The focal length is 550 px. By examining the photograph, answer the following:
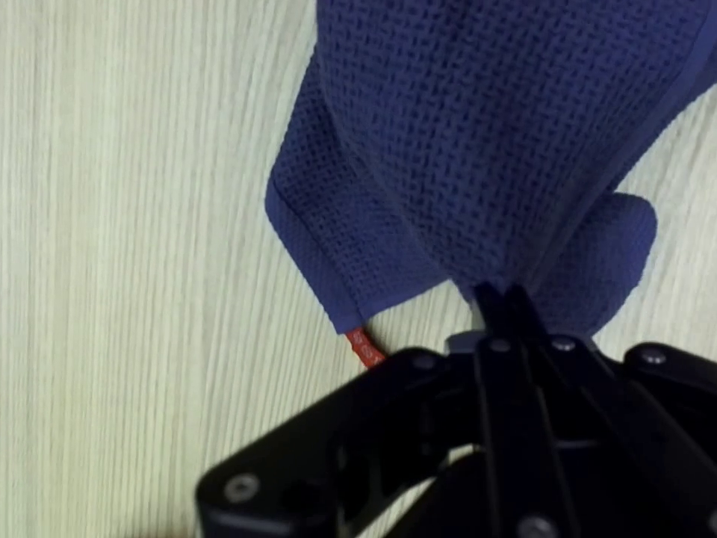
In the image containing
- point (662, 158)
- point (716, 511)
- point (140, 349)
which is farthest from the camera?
point (140, 349)

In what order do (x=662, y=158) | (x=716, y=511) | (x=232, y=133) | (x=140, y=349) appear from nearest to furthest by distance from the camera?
(x=716, y=511) → (x=662, y=158) → (x=232, y=133) → (x=140, y=349)

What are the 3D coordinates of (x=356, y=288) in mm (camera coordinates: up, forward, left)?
(-10, 279, 1)

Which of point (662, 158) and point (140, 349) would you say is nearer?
point (662, 158)

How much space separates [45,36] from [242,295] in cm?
17.8

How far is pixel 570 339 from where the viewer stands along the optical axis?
0.126m

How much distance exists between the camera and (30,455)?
1.248 feet

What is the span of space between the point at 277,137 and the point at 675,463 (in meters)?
0.254

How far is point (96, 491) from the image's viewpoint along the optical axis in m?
0.373

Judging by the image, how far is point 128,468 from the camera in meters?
0.363

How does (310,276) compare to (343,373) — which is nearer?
(310,276)

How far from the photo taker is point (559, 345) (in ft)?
0.405

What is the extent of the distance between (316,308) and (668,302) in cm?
18.3

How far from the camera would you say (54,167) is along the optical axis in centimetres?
33.1

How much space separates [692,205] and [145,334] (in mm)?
308

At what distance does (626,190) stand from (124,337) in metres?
0.295

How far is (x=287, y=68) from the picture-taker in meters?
0.286

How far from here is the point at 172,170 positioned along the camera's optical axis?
0.313 m

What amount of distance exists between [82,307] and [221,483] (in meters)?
0.295

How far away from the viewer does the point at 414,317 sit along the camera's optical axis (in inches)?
11.62

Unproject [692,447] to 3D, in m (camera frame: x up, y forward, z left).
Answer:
(-0.028, 0.083, -0.053)

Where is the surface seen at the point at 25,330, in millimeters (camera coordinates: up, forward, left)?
(-39, 360, 207)

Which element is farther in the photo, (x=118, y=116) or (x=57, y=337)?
(x=57, y=337)
